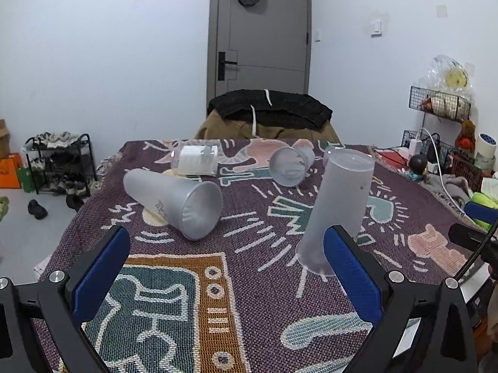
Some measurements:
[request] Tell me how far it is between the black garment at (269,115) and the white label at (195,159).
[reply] 48.8 cm
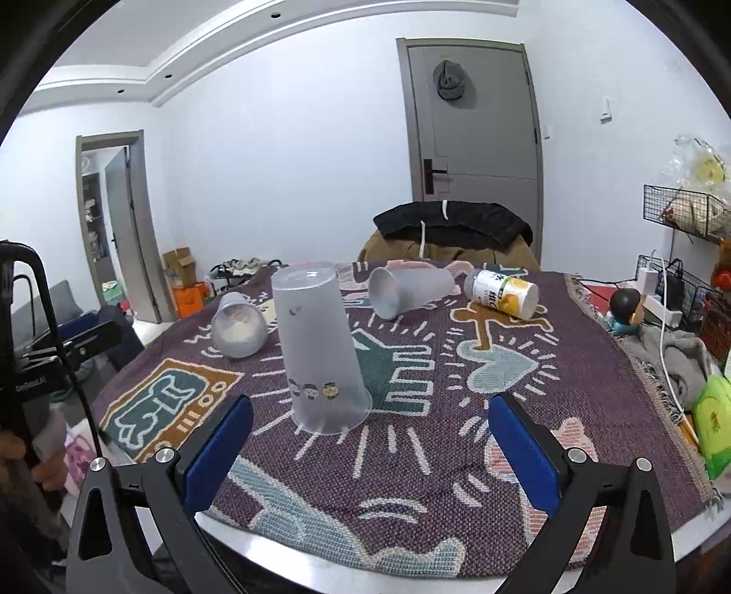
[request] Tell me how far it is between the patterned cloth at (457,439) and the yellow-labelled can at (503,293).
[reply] 27.7 cm
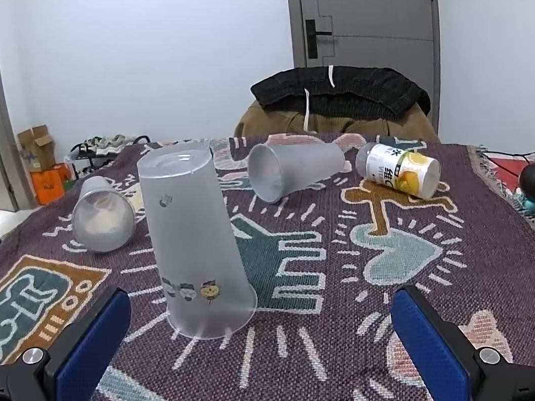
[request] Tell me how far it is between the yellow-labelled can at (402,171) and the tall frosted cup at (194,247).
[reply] 32.9 cm
